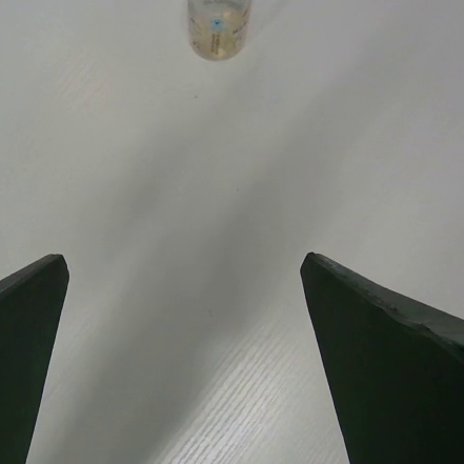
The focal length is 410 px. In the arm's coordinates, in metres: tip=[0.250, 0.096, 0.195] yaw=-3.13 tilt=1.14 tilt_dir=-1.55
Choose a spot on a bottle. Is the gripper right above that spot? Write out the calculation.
Bottle: pixel (219, 7)
Spot straight below the gripper: (189, 295)
Gap right in the image: about 0.024 m
Gap up in the image: about 0.205 m
Image right, in the arm's axes = (cos(yaw), sin(yaw)) = (cos(-3.13), sin(-3.13)) = (-1.000, -0.012)
Image up, in the arm's axes = (-sin(yaw), cos(yaw)) = (0.012, -1.000)
Move = gap right * image right + gap up * image up = 0.024 * (-1.000, -0.012) + 0.205 * (0.012, -1.000) = (-0.022, -0.205) m
Target = tip + move = (0.250, 0.096) + (-0.022, -0.205) = (0.228, -0.109) m
Distance to move = sqrt((-0.022)^2 + (-0.205)^2) = 0.206 m
Lined up (within 0.02 m)? 0.206 >= 0.02, so no
